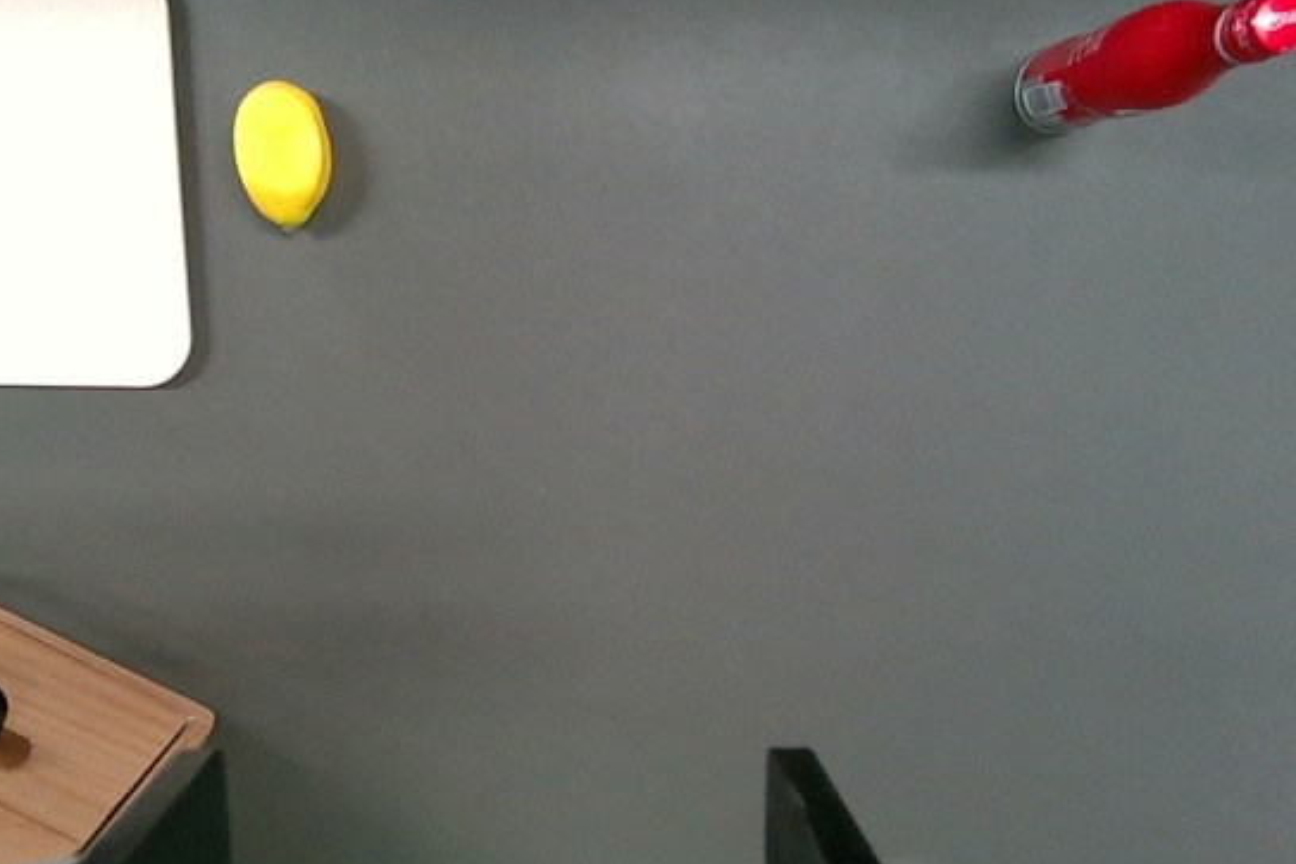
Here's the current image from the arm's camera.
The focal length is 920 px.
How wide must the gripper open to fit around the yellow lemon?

2.2 inches

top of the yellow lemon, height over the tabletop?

1.7 inches

